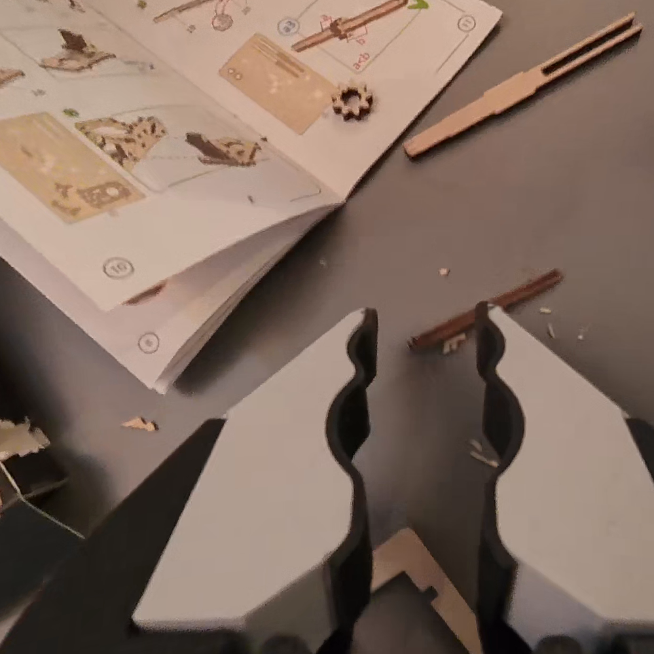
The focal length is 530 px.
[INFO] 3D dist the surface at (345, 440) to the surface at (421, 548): 6.7 cm
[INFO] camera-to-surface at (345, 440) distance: 10.2 cm
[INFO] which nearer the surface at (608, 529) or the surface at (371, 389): the surface at (608, 529)
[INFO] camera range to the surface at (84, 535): 18.0 cm
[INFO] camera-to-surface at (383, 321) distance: 17.3 cm
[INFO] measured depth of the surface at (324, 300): 18.1 cm
